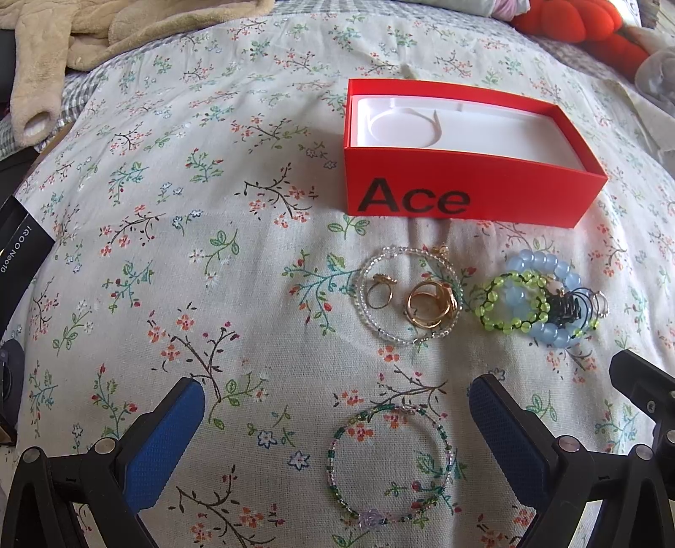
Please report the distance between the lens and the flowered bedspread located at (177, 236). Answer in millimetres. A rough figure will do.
195
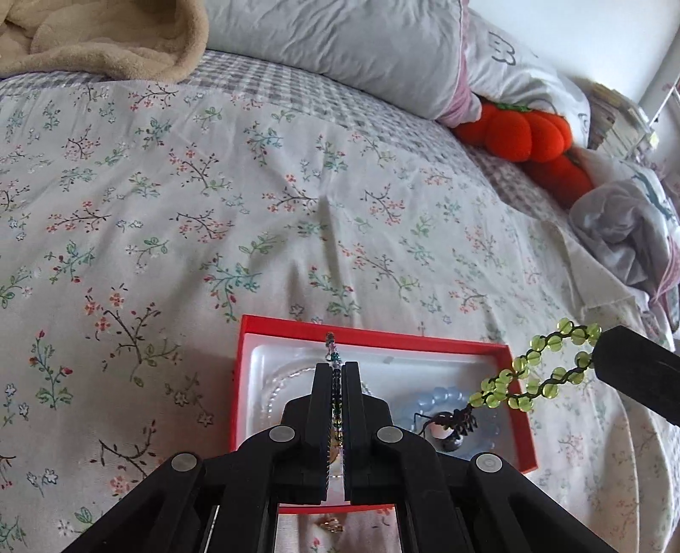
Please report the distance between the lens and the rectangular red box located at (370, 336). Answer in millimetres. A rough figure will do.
170
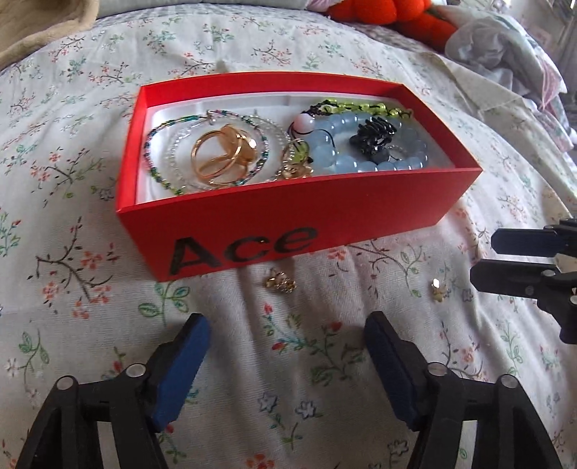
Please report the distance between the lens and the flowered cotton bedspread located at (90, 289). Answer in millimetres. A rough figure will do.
103
